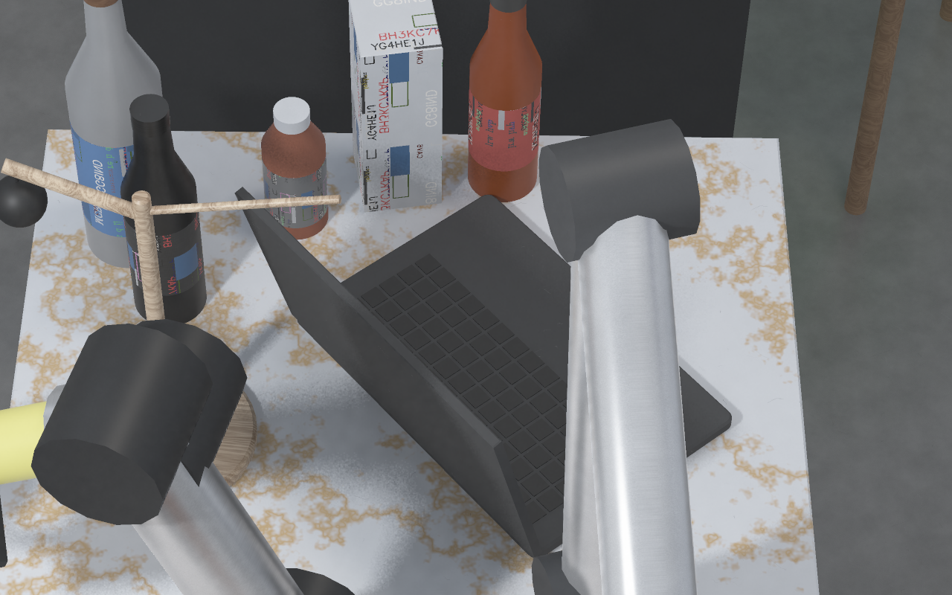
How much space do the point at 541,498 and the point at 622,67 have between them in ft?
2.579

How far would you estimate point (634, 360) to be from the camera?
163.2 centimetres

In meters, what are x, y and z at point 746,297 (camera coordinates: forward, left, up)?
(2.306, -0.226, 0.000)

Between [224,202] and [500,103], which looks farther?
[500,103]

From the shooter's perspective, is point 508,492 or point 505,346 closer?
point 508,492

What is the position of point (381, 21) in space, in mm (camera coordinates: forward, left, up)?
(2235, 76, 223)

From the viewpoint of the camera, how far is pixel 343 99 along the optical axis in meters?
2.870

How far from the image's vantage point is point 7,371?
3319mm

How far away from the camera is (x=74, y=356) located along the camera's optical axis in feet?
7.402

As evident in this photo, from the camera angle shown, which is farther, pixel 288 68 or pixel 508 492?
pixel 288 68

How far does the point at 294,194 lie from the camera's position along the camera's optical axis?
229.3cm

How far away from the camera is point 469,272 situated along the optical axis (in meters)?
2.303

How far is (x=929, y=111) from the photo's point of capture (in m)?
3.611

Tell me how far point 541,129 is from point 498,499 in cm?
88.6

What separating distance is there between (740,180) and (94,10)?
600 millimetres

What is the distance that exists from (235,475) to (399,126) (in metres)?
0.328

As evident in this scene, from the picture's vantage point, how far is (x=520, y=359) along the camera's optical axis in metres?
2.244
